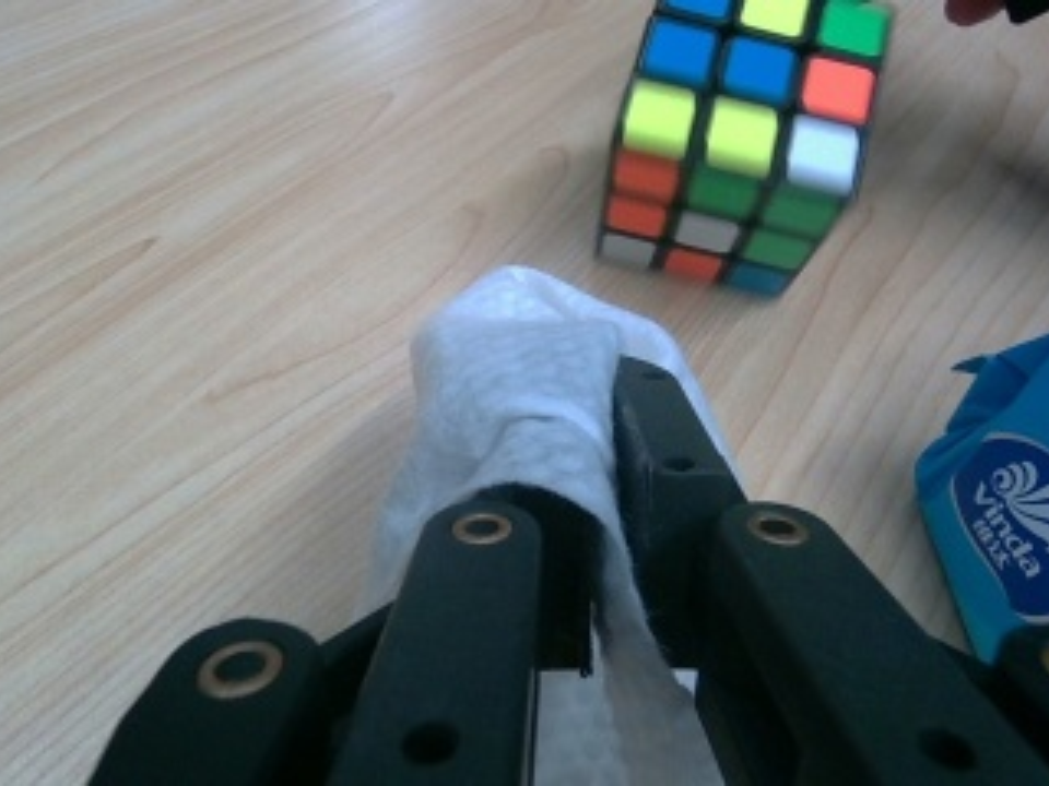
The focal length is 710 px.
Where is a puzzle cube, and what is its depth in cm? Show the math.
Position in the image: (745, 116)
Endpoints: (624, 107), (861, 157)
Size in the image = sqrt((861 - 624)^2 + (157 - 107)^2) = 242 px
True size ≈ 5.7 cm
Distance = focal length * true size / size in the image = 710 * 5.7 / 242 = 16.7 cm
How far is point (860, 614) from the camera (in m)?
0.059
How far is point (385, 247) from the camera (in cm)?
20.9
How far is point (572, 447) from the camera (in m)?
0.088
